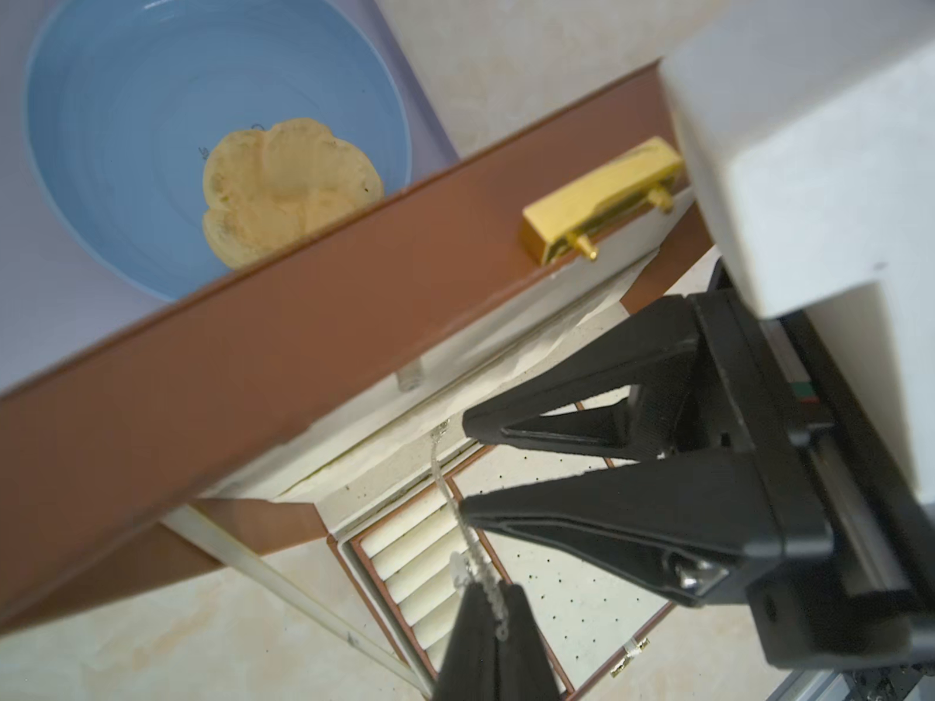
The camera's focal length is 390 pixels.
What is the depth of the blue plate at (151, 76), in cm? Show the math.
Actual size ≈ 18.8 cm
Edge pixels: (44, 188), (359, 31)
Size in the image = √((359 − 44)² + (188 − 31)²) = 352 px
Depth = focal length × actual size / size in the image = 390 × 18.8 / 352 = 20.8 cm
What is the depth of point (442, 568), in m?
0.240
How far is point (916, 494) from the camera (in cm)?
7.2
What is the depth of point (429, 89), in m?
0.271
